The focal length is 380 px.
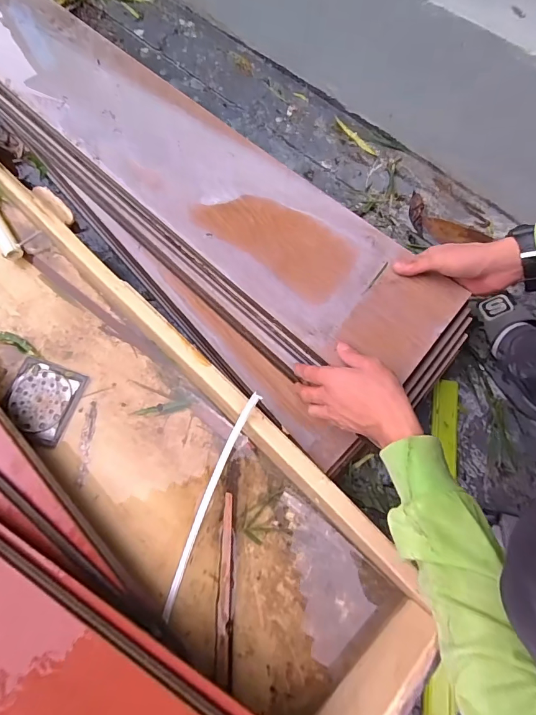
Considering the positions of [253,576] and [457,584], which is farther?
[253,576]

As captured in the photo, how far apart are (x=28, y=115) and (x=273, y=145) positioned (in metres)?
0.44

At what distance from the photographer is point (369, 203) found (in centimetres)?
65.7

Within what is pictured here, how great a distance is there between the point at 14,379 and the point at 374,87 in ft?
2.52

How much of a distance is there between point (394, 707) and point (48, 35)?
3.532 ft

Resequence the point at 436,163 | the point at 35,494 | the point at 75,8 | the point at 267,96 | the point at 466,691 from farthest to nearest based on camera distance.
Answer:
the point at 75,8
the point at 267,96
the point at 436,163
the point at 35,494
the point at 466,691

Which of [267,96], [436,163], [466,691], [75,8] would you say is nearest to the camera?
[466,691]

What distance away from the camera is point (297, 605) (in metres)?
0.51

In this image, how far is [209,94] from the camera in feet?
2.38

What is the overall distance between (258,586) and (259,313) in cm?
32.6

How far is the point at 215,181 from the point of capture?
0.53 metres

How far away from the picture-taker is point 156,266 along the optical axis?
57.9 centimetres

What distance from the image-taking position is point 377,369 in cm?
40.9

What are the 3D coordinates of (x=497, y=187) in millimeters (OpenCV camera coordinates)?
(392, -294, 592)

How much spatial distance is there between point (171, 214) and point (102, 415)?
0.30 meters

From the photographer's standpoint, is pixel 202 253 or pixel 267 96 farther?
pixel 267 96

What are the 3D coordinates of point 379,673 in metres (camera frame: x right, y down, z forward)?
(0.115, 0.309, 0.453)

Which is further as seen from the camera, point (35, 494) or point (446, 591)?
point (35, 494)

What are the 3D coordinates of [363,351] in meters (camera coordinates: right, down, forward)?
(0.119, -0.015, 0.472)

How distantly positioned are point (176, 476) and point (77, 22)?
2.695ft

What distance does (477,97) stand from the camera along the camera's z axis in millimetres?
510

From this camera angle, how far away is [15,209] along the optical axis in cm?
61.6

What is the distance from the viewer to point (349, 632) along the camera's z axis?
0.51m
